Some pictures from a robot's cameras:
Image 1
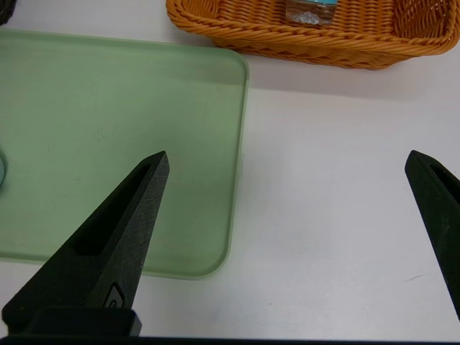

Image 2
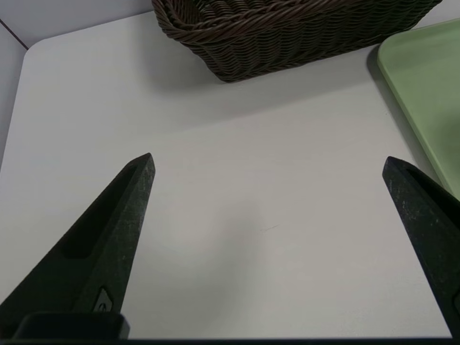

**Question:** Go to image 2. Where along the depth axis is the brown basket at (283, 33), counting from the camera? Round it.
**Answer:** About 0.28 meters

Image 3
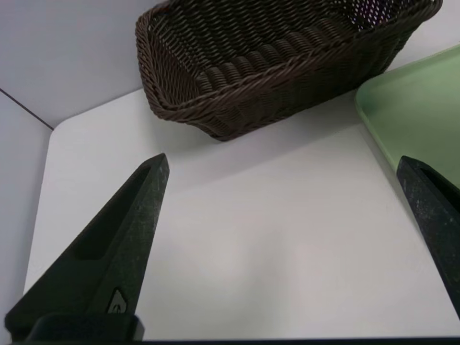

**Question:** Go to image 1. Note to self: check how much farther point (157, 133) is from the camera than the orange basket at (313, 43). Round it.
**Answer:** About 0.08 meters

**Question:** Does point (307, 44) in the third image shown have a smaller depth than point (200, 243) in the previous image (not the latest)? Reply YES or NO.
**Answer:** NO

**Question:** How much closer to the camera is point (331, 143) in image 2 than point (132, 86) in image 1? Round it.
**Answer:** 0.10 meters

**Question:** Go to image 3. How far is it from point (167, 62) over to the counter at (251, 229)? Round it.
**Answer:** About 0.23 meters

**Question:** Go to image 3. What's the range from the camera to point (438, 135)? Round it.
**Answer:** About 0.29 meters

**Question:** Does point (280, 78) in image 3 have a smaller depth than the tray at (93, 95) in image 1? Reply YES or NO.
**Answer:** YES

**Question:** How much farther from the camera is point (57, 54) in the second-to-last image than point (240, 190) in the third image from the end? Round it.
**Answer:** 0.08 meters

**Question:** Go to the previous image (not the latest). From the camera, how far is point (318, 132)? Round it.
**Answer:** About 0.30 meters

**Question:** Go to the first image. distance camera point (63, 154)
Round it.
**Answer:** About 0.37 meters

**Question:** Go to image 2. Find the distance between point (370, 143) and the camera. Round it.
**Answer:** About 0.28 meters

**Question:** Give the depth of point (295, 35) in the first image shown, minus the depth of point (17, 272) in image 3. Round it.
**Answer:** -0.09 meters

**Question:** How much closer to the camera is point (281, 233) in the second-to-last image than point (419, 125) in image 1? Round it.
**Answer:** 0.09 meters

